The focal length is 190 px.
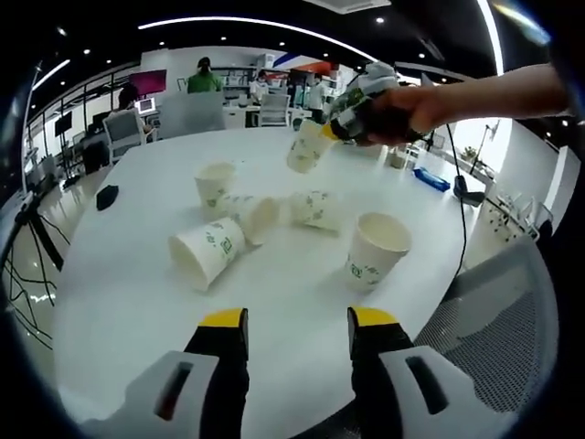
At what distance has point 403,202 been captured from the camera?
1.566ft

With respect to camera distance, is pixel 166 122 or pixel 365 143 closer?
pixel 365 143

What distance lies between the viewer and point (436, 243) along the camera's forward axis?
1.124 feet

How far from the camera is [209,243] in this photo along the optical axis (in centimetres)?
19.5

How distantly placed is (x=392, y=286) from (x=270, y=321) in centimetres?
18.1

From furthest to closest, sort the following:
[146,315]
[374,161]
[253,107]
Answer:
[253,107] → [374,161] → [146,315]

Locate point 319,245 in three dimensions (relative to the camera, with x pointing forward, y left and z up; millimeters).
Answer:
(306, -35, -44)

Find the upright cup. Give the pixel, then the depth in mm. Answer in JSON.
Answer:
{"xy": [373, 249], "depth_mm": 180}

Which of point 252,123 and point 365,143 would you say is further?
point 252,123

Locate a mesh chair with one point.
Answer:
(498, 315)

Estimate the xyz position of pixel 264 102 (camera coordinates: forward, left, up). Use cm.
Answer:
(252.5, 49.8, 175.0)

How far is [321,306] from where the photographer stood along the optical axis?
217 millimetres

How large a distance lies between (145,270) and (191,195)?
211mm

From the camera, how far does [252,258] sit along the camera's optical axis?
0.267 meters

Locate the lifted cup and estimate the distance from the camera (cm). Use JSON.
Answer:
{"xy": [308, 148], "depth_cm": 31.2}

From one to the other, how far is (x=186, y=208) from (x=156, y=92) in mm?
2763

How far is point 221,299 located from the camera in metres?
0.207

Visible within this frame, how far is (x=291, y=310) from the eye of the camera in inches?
8.25

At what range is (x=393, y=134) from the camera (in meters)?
0.256

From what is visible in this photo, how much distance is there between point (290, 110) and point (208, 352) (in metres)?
3.336
